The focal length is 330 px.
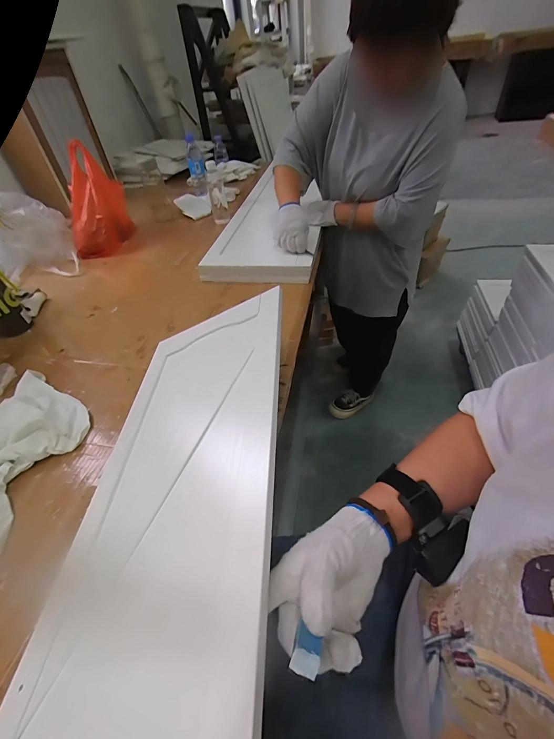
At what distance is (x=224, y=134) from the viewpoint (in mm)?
2259

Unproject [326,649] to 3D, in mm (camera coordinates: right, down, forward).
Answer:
(36, 205, 244)

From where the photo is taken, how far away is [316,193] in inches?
42.80

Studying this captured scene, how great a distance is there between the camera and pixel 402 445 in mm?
1458

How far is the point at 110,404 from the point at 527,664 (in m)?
0.64

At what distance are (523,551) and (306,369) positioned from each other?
1523 mm

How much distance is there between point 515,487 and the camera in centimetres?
24.5

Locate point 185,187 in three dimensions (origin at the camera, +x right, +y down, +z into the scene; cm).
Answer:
(-46.4, -92.7, 169.9)

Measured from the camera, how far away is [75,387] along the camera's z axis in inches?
26.71

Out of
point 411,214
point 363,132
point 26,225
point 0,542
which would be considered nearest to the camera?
point 0,542

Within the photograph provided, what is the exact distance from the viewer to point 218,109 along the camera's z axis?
213.6cm

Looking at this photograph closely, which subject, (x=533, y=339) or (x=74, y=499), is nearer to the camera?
(x=74, y=499)

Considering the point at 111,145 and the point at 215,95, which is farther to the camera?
the point at 215,95

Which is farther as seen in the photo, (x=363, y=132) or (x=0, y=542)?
(x=363, y=132)

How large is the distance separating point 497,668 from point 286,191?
1.09 meters

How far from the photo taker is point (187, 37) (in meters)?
1.84

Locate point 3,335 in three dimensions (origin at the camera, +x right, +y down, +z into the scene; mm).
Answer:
(-679, -84, 828)

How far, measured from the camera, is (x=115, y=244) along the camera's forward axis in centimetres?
114.7

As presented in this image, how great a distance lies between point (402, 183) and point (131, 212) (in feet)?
3.22

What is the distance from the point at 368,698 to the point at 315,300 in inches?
69.11

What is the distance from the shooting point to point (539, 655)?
0.618ft

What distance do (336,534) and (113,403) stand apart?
1.633ft

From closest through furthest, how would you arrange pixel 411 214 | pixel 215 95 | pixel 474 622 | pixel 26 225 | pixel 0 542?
pixel 474 622 → pixel 0 542 → pixel 411 214 → pixel 26 225 → pixel 215 95
